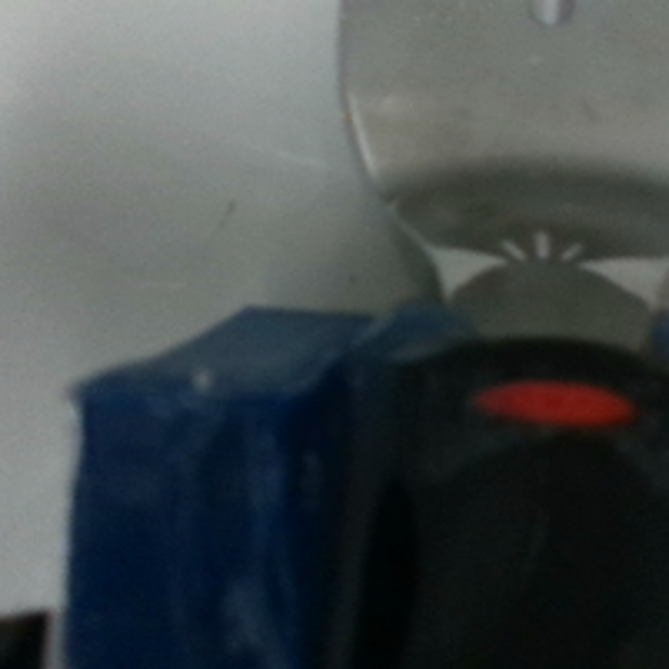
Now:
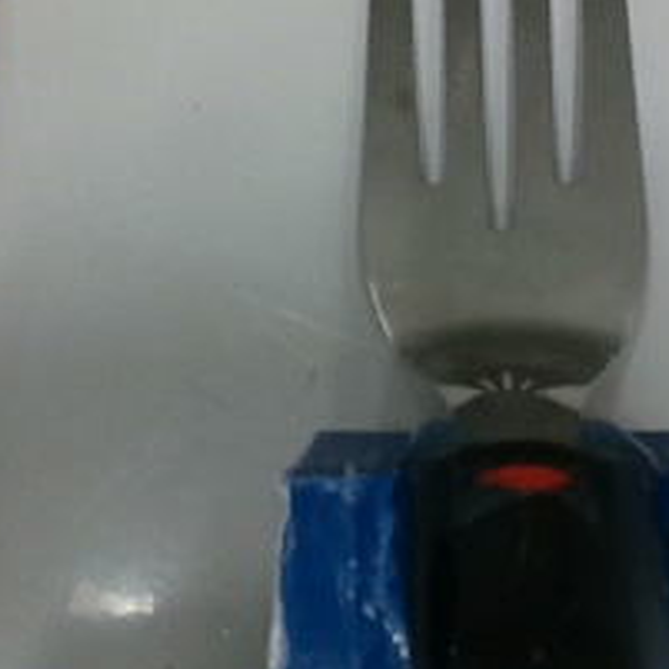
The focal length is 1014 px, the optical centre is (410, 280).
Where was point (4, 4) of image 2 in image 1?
out of view
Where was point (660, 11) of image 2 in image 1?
out of view
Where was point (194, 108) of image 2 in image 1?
out of view
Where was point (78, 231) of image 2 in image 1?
out of view
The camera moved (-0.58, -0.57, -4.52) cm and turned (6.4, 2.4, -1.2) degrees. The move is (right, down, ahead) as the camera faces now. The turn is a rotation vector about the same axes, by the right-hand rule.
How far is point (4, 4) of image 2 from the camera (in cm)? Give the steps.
Same point in image 1: out of view, so can't triangulate
Depth by eye ≈ 16.8 cm
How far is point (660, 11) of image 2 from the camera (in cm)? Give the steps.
Same point in image 1: out of view, so can't triangulate
Depth by eye ≈ 16.6 cm
